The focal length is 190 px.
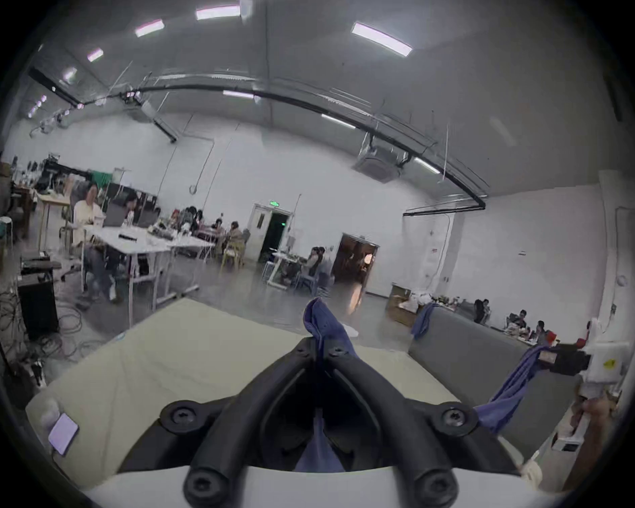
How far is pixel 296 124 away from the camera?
6.012 metres

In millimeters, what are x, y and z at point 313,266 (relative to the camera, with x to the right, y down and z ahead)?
(-103, 331, 4890)

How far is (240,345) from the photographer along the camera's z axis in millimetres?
978

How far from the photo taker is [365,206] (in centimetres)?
738.6

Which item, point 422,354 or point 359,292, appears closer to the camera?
point 422,354

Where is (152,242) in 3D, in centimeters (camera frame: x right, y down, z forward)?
(-153.6, -10.9, 136.1)

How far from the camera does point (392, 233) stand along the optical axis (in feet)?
25.010

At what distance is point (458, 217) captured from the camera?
262.35 inches

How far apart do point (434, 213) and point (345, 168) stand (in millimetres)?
3839

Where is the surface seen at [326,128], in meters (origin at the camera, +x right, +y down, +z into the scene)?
(0.307, -4.408, 5.802)

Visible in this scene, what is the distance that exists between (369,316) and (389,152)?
3812mm

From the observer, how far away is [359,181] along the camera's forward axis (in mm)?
7277

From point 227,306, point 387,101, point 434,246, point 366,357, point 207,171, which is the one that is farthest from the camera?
point 434,246

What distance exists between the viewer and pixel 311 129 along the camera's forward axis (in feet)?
20.168

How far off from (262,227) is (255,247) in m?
0.780

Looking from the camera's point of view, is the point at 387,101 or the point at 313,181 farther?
the point at 313,181

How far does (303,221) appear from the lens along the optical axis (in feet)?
23.159

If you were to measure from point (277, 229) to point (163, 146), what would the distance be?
6726 millimetres

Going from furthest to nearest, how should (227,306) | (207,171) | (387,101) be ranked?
(207,171), (387,101), (227,306)

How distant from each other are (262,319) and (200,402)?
6.951ft

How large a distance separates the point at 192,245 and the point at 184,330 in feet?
4.775

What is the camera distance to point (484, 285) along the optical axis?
5.087 metres
